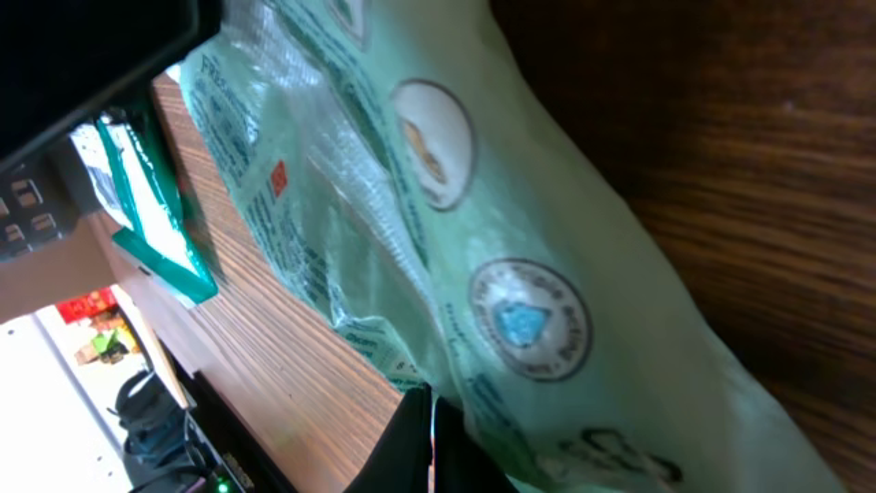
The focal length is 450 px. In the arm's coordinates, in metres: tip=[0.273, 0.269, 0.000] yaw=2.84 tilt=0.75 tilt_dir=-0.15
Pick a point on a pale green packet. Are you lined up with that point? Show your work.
Pale green packet: pixel (440, 221)
Spot straight below the gripper: (479, 367)
Gap right in the picture ≈ 0.008 m (measured parallel to the ground, though from here the point appears left of the landing spot)
Gap up in the picture ≈ 0.051 m
Picture right, in the arm's axes = (cos(yaw), sin(yaw)) = (cos(2.84), sin(2.84)) = (-0.955, 0.297)
Picture up, in the arm's axes = (-sin(yaw), cos(yaw)) = (-0.297, -0.955)
Move = gap right × picture right + gap up × picture up = 0.008 × (-0.955, 0.297) + 0.051 × (-0.297, -0.955) = (-0.023, -0.046) m
New position = tip + move = (0.273, 0.269) + (-0.023, -0.046) = (0.250, 0.223) m
Distance to move = √((-0.023)² + (-0.046)²) = 0.051 m
Lined up (within 0.02 m)? 0.051 ≥ 0.02, so no
